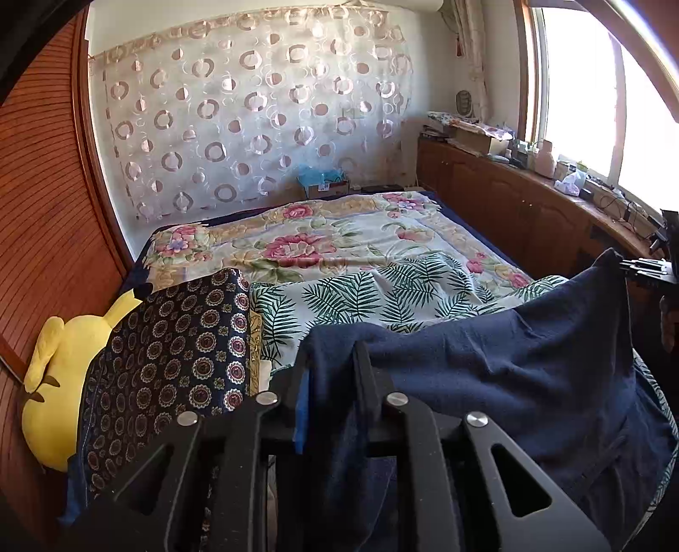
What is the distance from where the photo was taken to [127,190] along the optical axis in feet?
4.323

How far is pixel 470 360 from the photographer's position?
4.76 inches

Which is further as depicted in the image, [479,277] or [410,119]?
[410,119]

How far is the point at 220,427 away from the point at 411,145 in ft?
6.999

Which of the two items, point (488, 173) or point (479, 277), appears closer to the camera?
point (479, 277)

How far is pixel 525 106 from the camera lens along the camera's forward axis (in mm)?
1064

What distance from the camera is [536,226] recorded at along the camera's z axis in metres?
1.048

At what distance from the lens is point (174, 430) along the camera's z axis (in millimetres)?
57

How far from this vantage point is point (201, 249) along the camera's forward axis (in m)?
0.955

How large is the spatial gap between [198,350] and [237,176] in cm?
173.4

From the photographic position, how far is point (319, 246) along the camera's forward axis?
95.2cm

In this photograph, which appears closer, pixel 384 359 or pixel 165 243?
pixel 384 359

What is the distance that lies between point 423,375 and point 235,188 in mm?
1823

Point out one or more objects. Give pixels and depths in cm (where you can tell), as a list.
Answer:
- bed [340, 237]: 99.2 cm
- yellow plush [55, 382]
- medallion-patterned cloth [178, 344]: 15.0 cm

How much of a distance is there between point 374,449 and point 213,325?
138 mm

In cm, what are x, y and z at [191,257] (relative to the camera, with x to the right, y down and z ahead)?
(-55.2, -10.7, 90.6)

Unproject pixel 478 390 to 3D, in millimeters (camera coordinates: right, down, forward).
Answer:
(75, 55, 113)

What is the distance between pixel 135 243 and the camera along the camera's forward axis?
1562 mm
